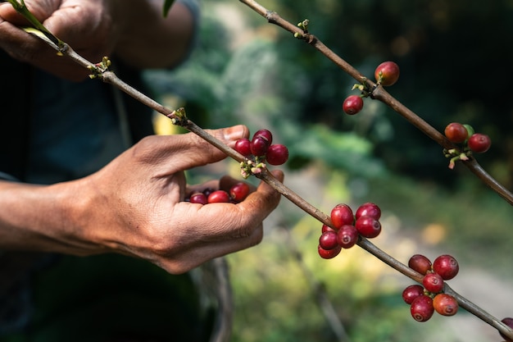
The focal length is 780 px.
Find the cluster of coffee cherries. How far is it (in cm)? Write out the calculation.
Position in the image: (431, 287)
Edges: (424, 321), (438, 257)
Apparent size = sqrt((438 - 424)**2 + (321 - 257)**2) = 66 px
True size ~ 4.2 cm
Depth = focal length * true size / apparent size = 780 * 4.2 / 66 = 49.6 cm
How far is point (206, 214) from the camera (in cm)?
53.3
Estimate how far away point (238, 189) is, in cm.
57.8
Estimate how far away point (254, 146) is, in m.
0.516
